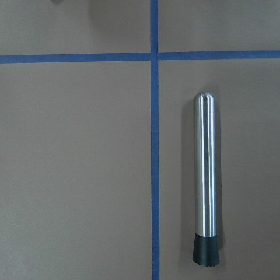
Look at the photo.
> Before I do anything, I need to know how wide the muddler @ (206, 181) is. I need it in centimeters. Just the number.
2.5
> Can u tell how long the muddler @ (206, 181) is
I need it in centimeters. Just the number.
20.8
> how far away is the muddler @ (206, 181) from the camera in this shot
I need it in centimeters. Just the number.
32.5
